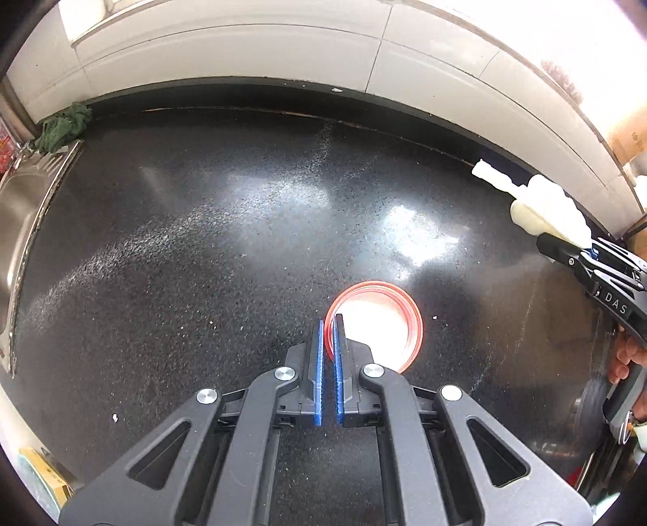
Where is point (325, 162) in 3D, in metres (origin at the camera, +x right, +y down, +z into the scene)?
(0.002, -0.102, 0.240)

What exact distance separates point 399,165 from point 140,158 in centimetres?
30.4

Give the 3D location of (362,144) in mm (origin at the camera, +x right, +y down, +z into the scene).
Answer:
(43, -133, 256)

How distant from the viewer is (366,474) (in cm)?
15.0

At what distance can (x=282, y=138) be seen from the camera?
0.24 metres

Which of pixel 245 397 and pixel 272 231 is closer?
pixel 245 397

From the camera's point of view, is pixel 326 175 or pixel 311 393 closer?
pixel 311 393

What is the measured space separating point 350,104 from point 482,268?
230mm

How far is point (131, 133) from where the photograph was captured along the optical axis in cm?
22.9

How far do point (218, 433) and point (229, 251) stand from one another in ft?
0.53

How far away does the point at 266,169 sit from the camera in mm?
228

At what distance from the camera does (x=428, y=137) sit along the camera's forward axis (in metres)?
0.26

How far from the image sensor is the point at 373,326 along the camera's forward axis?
127 millimetres

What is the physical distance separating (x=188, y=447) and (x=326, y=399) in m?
0.14

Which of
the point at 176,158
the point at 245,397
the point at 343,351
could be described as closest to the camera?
the point at 245,397

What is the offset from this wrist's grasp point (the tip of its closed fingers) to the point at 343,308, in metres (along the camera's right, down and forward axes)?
(0.011, -0.010, 0.001)

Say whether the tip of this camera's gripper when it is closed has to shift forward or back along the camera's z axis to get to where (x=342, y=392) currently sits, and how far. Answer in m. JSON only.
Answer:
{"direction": "back", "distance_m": 0.058}

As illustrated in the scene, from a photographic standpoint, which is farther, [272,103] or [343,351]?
[272,103]

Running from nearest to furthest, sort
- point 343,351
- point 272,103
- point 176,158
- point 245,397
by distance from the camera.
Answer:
point 245,397, point 343,351, point 176,158, point 272,103

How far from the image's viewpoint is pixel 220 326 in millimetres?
177

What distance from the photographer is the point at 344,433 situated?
0.531ft

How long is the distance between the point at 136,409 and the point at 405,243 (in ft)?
0.94

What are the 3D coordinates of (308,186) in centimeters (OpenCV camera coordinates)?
(-1.5, -7.1, 22.7)

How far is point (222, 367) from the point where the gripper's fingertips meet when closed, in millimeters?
97

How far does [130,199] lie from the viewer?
0.653 ft

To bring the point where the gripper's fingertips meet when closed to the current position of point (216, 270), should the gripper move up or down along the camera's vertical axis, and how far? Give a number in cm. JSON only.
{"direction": "up", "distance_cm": 2.9}

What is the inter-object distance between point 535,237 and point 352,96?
1.017ft
